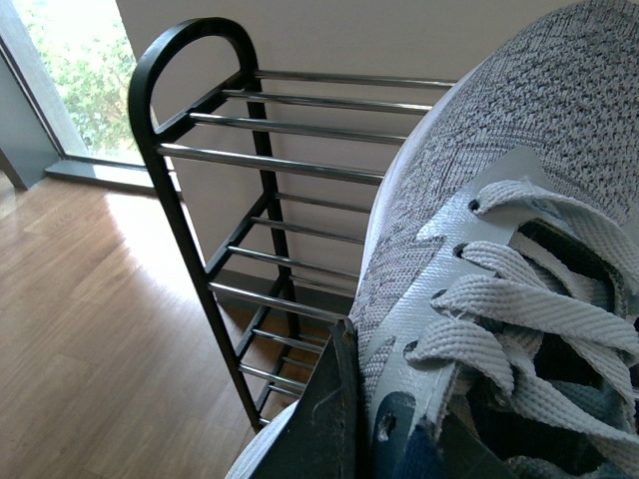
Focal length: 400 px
> Please estimate how far the point at (188,395) lies from the sneaker @ (499,170).
35.8 inches.
> Tell me the distance between the camera and the point at (121,419).
32.9 inches.
> Depth check: is the point at (26,326) in front of the point at (30,423) from the camera's point of view?
Nope.
